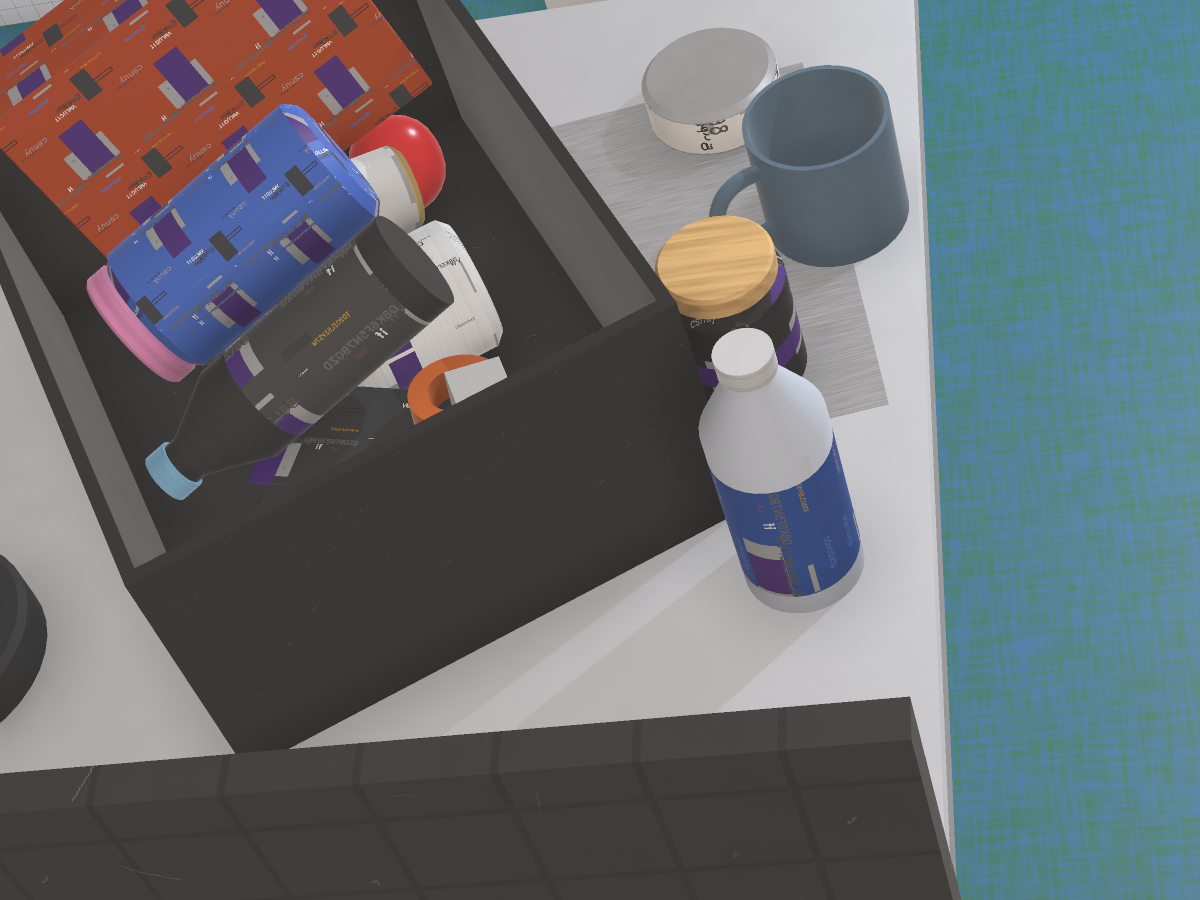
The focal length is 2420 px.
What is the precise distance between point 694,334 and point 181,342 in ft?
0.904

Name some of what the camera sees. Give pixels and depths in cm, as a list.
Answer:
- mug (832,195): 136.6 cm

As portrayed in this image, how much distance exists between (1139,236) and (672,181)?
98.9cm

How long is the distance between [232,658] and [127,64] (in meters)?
0.347

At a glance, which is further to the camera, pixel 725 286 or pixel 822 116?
pixel 822 116

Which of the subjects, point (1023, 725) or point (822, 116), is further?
point (1023, 725)

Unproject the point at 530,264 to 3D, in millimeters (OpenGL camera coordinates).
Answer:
(-42, 113, -1468)

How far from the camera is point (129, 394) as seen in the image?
1.480 meters

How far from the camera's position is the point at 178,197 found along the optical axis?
51.24 inches

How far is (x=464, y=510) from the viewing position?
4.007 feet

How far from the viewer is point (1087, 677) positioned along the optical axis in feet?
6.742

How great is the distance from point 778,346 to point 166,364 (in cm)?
33.2

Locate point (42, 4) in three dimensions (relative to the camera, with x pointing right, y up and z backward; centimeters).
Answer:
(-68.7, 54.9, -297.7)

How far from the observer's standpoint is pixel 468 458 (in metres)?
1.198

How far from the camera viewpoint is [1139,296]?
7.562 ft

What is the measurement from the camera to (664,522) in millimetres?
1293

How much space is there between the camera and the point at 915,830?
0.995 m

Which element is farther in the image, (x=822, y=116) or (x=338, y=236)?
(x=822, y=116)
